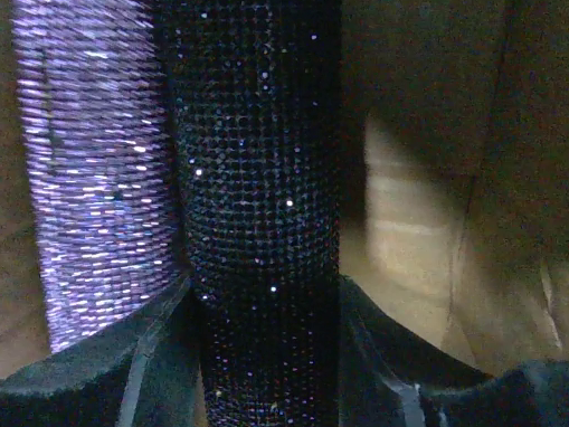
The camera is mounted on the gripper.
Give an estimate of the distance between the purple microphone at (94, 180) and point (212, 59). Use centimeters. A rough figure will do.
approx 5 centimeters
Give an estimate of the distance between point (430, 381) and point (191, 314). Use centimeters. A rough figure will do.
approx 7 centimeters
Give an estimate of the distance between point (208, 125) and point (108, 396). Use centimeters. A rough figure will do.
approx 6 centimeters
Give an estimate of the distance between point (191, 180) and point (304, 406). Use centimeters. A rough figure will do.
approx 6 centimeters
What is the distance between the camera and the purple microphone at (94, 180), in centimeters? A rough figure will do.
Somewhere near 13 centimeters.
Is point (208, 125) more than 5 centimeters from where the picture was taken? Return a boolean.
True
